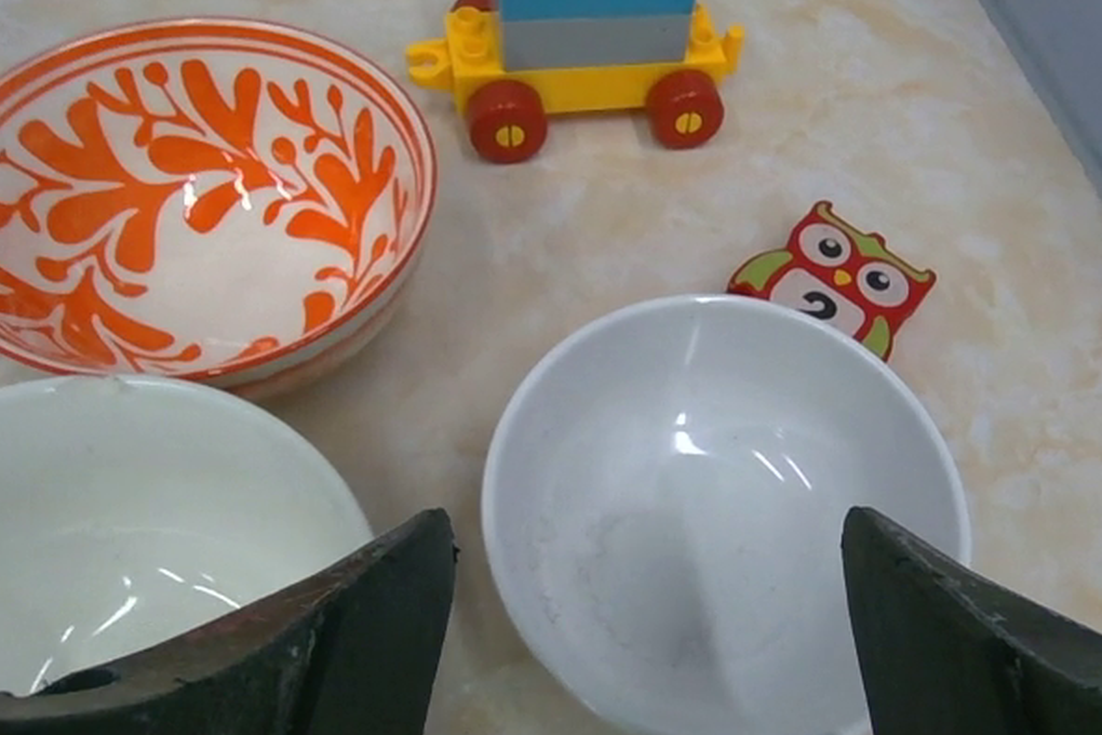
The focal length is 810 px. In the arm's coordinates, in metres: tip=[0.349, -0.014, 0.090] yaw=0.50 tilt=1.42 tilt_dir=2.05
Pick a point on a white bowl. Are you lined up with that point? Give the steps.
White bowl: pixel (712, 423)
Going straight down, the gripper lands at: (620, 634)
Gap right in the image ≈ 0.023 m
Gap up in the image ≈ 0.056 m
Image right, in the arm's axes = (cos(yaw), sin(yaw)) = (cos(0.50), sin(0.50)) = (0.878, 0.479)
Image up, in the arm's axes = (-sin(yaw), cos(yaw)) = (-0.479, 0.878)
Move = gap right * image right + gap up * image up = 0.023 * (0.878, 0.479) + 0.056 * (-0.479, 0.878) = (-0.007, 0.060) m
Target = tip + move = (0.349, -0.014) + (-0.007, 0.060) = (0.342, 0.046) m
Distance to move = sqrt((-0.007)^2 + 0.060^2) = 0.060 m
Lined up (within 0.02 m)? 0.060 >= 0.02, so no
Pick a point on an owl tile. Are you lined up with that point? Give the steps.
Owl tile: pixel (836, 278)
Going straight down, the gripper lands at: (620, 634)
Gap right in the image ≈ 0.065 m
Gap up in the image ≈ 0.113 m
Image right, in the arm's axes = (cos(yaw), sin(yaw)) = (cos(0.50), sin(0.50)) = (0.878, 0.479)
Image up, in the arm's axes = (-sin(yaw), cos(yaw)) = (-0.479, 0.878)
Move = gap right * image right + gap up * image up = 0.065 * (0.878, 0.479) + 0.113 * (-0.479, 0.878) = (0.003, 0.130) m
Target = tip + move = (0.349, -0.014) + (0.003, 0.130) = (0.352, 0.116) m
Distance to move = sqrt(0.003^2 + 0.130^2) = 0.130 m
Lined up (within 0.02 m)? 0.130 >= 0.02, so no
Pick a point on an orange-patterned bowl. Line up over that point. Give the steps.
Orange-patterned bowl: pixel (174, 203)
Going straight down, the gripper lands at: (620, 634)
Gap right in the image ≈ -0.136 m
Gap up in the image ≈ 0.114 m
Image right, in the arm's axes = (cos(yaw), sin(yaw)) = (cos(0.50), sin(0.50)) = (0.878, 0.479)
Image up, in the arm's axes = (-sin(yaw), cos(yaw)) = (-0.479, 0.878)
Move = gap right * image right + gap up * image up = -0.136 * (0.878, 0.479) + 0.114 * (-0.479, 0.878) = (-0.174, 0.035) m
Target = tip + move = (0.349, -0.014) + (-0.174, 0.035) = (0.175, 0.021) m
Distance to move = sqrt((-0.174)^2 + 0.035^2) = 0.177 m
Already lined up (within 0.02 m)? 0.177 >= 0.02, so no
